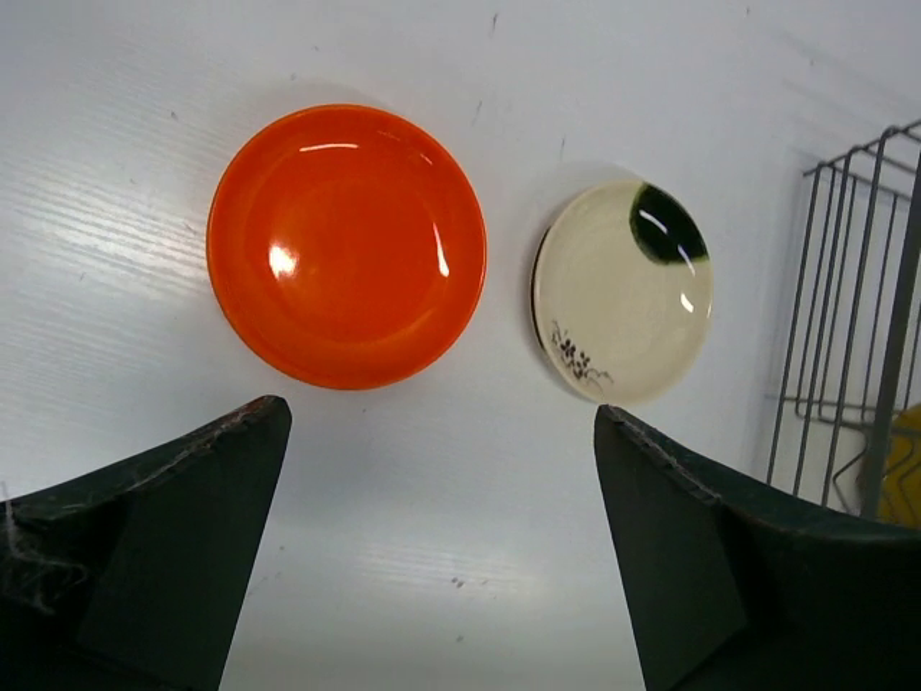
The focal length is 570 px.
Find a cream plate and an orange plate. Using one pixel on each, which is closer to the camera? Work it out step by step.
Cream plate: at (622, 295), depth ≈ 39.6 cm
Orange plate: at (346, 245), depth ≈ 31.5 cm
Compare the depths: 31.5 < 39.6
Answer: orange plate
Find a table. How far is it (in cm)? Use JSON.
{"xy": [432, 605], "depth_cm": 36.2}
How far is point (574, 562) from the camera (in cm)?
40.6
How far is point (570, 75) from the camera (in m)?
0.374
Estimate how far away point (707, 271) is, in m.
0.414
